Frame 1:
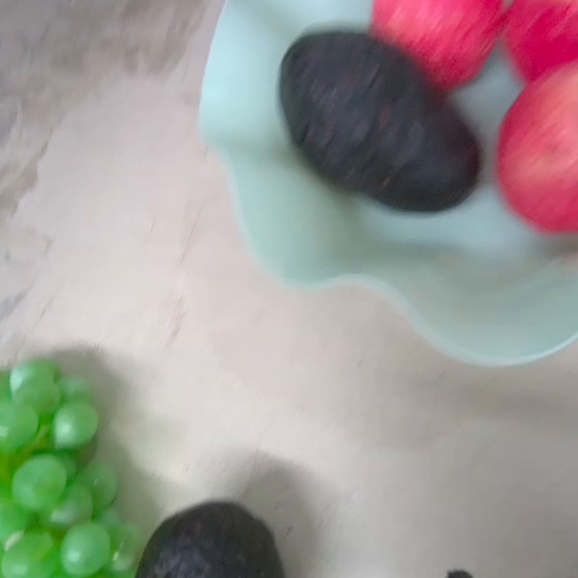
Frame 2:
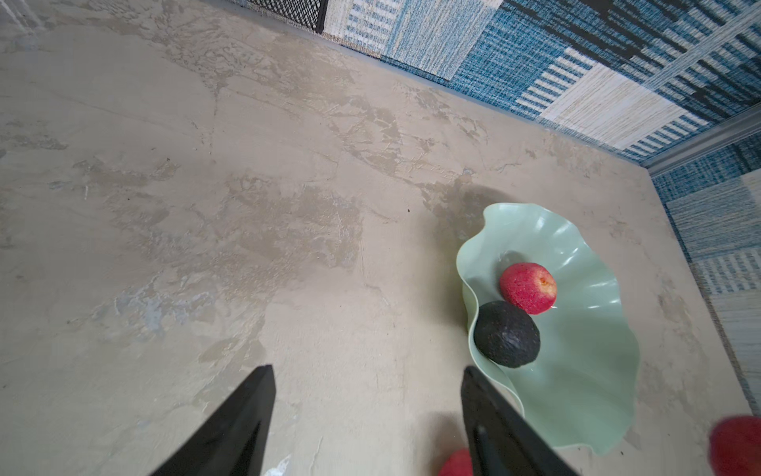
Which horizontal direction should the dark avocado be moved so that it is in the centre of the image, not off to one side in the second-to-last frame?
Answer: Left.
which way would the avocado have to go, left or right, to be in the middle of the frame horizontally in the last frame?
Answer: Left.
